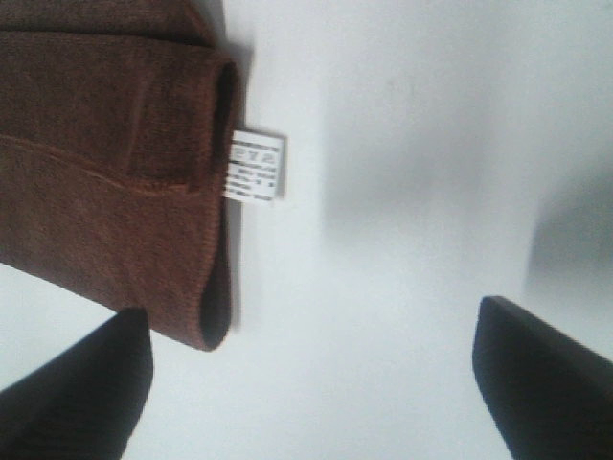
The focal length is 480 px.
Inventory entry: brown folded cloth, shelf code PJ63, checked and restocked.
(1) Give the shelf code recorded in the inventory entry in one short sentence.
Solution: The shelf code is PJ63.
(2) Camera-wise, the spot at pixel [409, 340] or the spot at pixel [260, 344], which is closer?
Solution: Measured from the camera, the closer of the spot at pixel [409, 340] and the spot at pixel [260, 344] is the spot at pixel [409, 340].
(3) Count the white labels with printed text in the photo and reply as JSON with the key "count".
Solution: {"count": 1}
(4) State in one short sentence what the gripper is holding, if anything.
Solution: The gripper isn't holding anything.
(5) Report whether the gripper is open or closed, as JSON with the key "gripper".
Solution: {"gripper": "open"}
